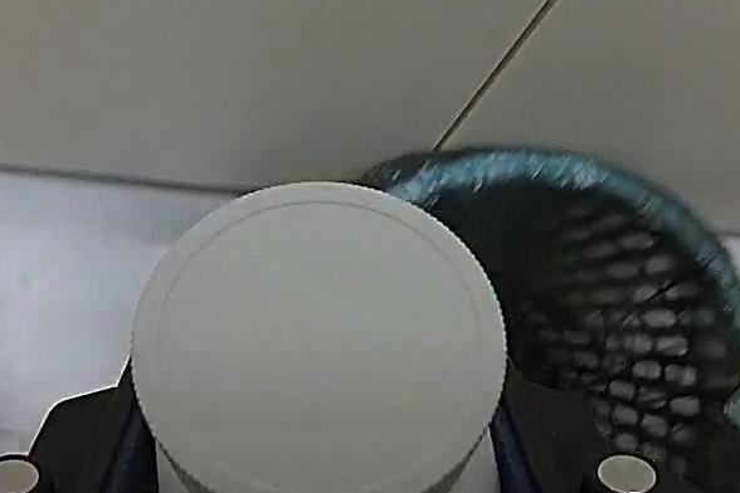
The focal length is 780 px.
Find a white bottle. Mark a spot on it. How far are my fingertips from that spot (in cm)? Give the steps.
Where the fingertips would meet: pixel (312, 353), depth ≈ 13.1 cm
White bottle: pixel (317, 337), depth ≈ 7.2 cm
Ahead = object depth - fingertip depth = 7.2 - 13.1 = -5.9 cm
Right of the fingertips ≈ 0.1 cm
Down from the fingertips ≈ -1.7 cm
Straight-line distance = √(ahead² + right² + down²) = √((-5.9)² + 0.1² + (-1.7)²) = 6.1 cm
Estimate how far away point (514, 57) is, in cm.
30.1
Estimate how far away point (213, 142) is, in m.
0.421
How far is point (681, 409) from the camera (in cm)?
40.2
